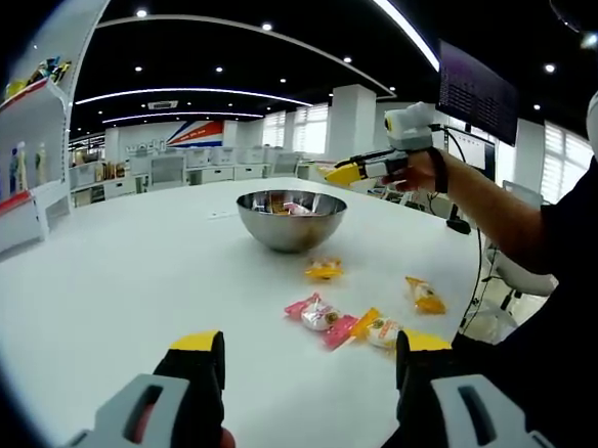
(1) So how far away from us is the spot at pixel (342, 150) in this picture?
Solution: 168.9 inches
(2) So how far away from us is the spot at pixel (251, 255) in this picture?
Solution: 14.8 inches
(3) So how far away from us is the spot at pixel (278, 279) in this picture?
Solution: 12.1 inches
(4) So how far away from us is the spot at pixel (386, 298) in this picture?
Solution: 10.6 inches
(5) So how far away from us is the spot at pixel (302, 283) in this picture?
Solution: 11.8 inches
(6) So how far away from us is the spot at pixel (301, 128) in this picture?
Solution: 227.1 inches
